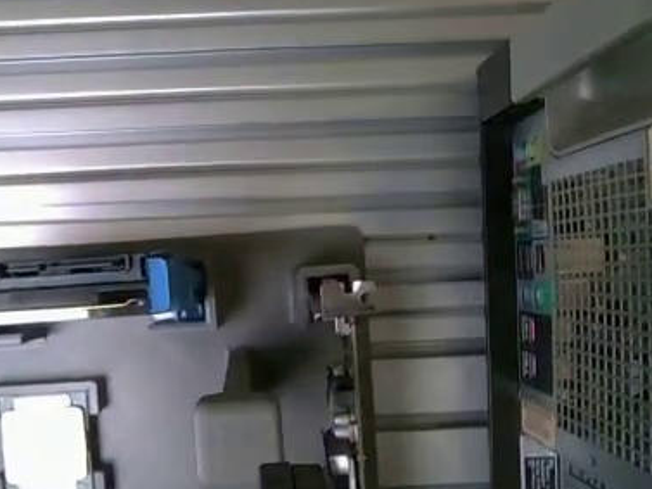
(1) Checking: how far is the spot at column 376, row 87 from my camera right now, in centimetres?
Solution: The depth is 37.7 cm.
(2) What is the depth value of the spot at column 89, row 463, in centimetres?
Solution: Estimated at 33.0 cm.
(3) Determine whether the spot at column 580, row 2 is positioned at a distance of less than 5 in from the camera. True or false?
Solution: False
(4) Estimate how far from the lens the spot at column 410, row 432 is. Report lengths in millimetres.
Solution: Around 372 mm.
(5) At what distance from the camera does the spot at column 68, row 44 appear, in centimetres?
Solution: Approximately 36.0 cm.
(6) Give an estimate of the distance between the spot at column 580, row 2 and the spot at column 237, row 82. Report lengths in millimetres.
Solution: Roughly 175 mm in a straight line.
